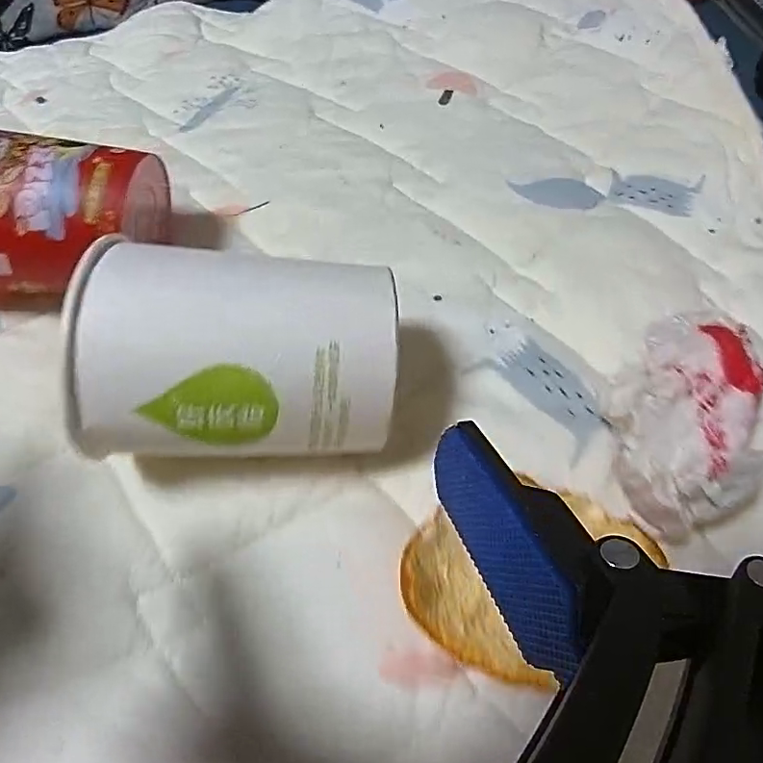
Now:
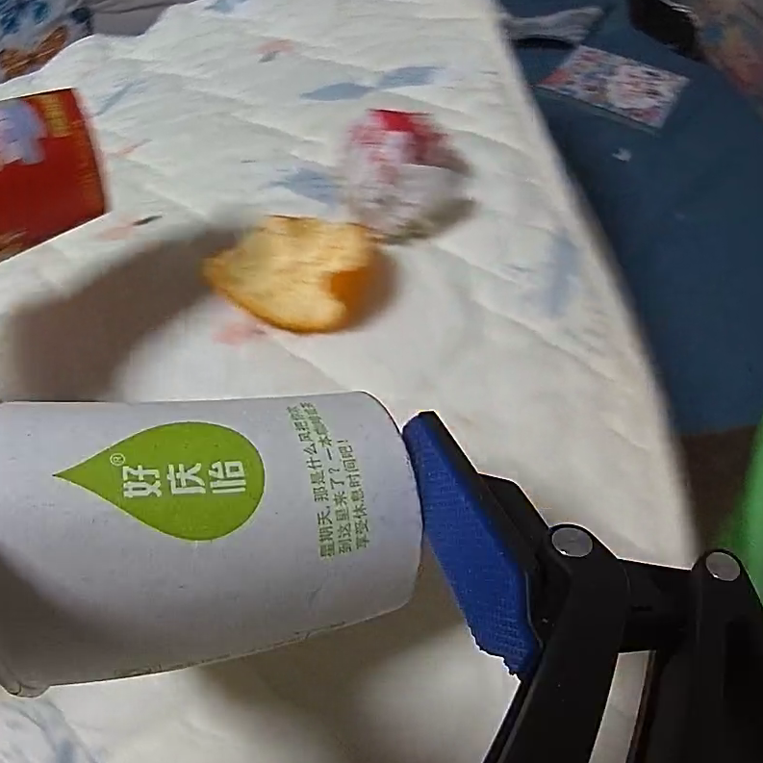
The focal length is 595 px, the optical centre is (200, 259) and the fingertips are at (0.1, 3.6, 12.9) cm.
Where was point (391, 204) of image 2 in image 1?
[695, 503]
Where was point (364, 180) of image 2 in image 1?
[683, 466]
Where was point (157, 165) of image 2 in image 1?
[283, 260]
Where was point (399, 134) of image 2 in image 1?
[741, 394]
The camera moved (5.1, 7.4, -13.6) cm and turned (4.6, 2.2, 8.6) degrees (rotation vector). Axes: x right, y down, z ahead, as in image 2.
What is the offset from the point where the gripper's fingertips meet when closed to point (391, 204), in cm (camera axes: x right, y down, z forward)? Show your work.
In image 1: (695, 503)
Lens distortion: too large to triangulate
Estimated depth ≈ 23.9 cm
Right of the camera ≈ 8.0 cm
Down from the camera ≈ -2.3 cm
Offset = (right, down, depth) - fingertips = (8.0, -2.3, 23.9) - (0.1, 3.6, 12.9) = (7.9, -5.9, 11.0) cm
Between the fingers? no
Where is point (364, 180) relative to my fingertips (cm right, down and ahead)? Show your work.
In image 1: (683, 466)
Lens distortion: too large to triangulate
Estimated depth ≈ 24.3 cm
Right of the camera ≈ 6.9 cm
Down from the camera ≈ -3.4 cm
Offset = (right, down, depth) - fingertips = (6.9, -3.4, 24.3) - (0.1, 3.6, 12.9) = (6.8, -7.0, 11.4) cm
Between the fingers? no
